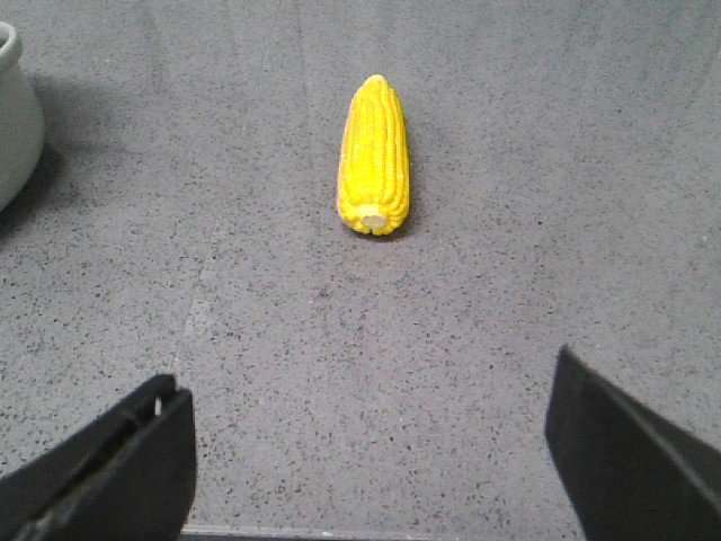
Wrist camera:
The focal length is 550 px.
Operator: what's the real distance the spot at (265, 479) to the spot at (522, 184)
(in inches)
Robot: 11.4 inches
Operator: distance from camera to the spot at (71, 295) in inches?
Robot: 14.2 inches
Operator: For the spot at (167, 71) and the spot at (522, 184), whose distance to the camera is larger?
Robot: the spot at (167, 71)
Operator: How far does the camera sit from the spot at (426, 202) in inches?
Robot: 16.7 inches
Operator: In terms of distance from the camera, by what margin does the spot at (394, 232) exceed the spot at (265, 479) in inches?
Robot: 4.7 inches
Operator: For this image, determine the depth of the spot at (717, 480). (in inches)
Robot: 2.8 inches
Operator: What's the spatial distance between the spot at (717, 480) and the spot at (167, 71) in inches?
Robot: 22.4 inches
